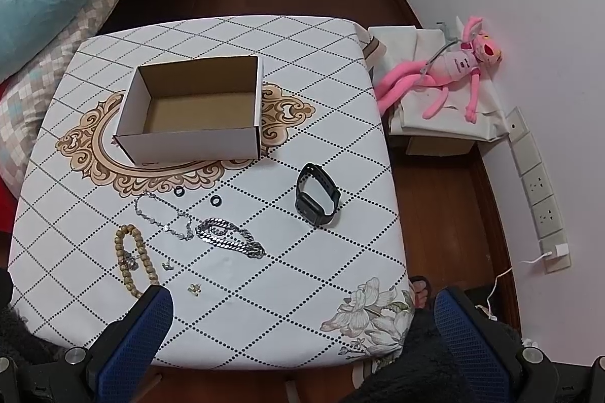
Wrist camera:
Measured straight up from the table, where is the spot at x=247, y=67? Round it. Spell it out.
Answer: Five centimetres
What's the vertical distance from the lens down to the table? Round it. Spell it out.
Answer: Thirty-five centimetres
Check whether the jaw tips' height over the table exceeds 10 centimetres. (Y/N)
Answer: Y
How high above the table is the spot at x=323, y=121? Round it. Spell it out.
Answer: Zero centimetres
